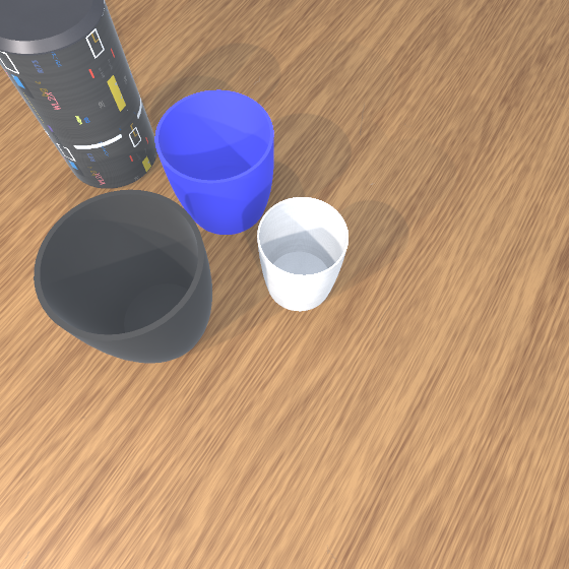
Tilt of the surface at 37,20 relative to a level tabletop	0 degrees
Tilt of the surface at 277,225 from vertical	2 degrees
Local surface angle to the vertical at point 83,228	1 degree
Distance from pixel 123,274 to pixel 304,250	11.9cm
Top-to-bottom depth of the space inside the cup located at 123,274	8.6cm
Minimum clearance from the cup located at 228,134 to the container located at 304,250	2.2cm
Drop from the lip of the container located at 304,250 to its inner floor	6.0cm
